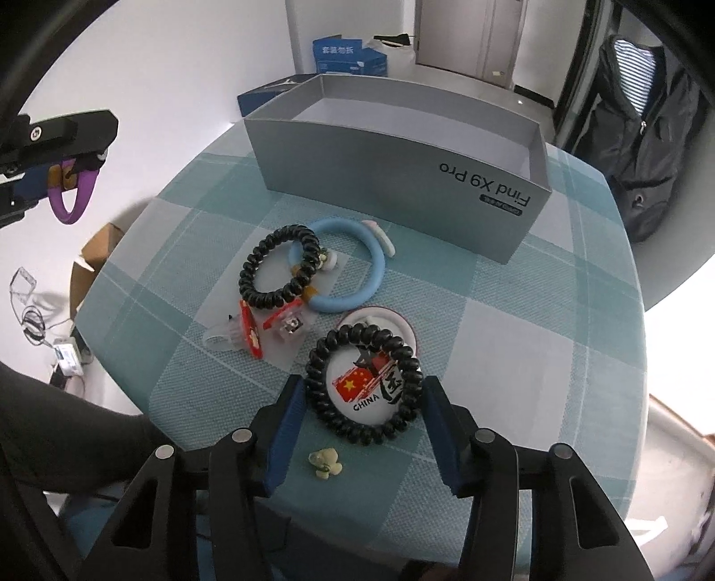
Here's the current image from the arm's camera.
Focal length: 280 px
The spot at <510, 216> is how far from the spot at <546, 140> in inches?
Answer: 61.7 inches
How far from the camera would you say the spot at <546, 140> is in inches?
Answer: 41.0 inches
Determine the distance from the spot at <199, 146> to the spot at <357, 456>. (Unit: inches)
Answer: 42.8 inches
The spot at <199, 146> is less than 72 inches from camera, true? Write 1 for yes and 0 for no.
Answer: 1
In the actual world, the spot at <300, 305> is how far from the spot at <222, 177> in inches?
Answer: 6.4 inches
